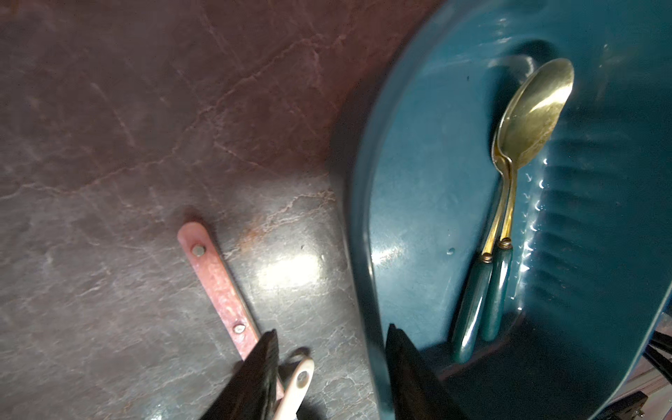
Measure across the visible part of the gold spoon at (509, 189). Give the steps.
Physical size: about 19.8 cm
Opposite edges: (457, 362), (548, 62)
Size in the image = sqrt((548 - 457)^2 + (362 - 62)^2) = 313 px
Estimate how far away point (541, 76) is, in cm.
11.8
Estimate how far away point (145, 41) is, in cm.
8.4
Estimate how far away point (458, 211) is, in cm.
14.9
